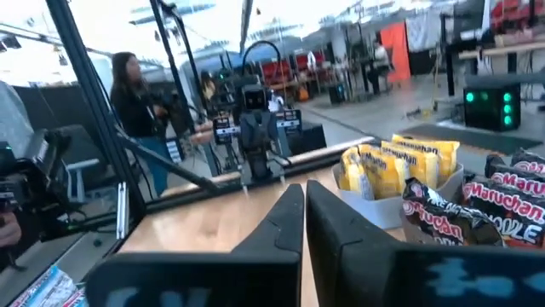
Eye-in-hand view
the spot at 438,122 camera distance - 360.7 cm
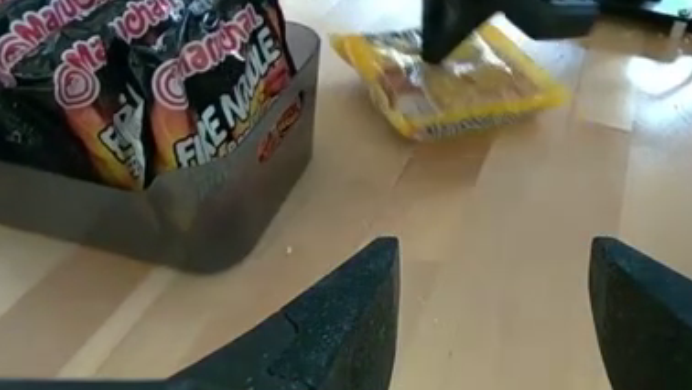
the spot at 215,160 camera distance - 28.3 cm
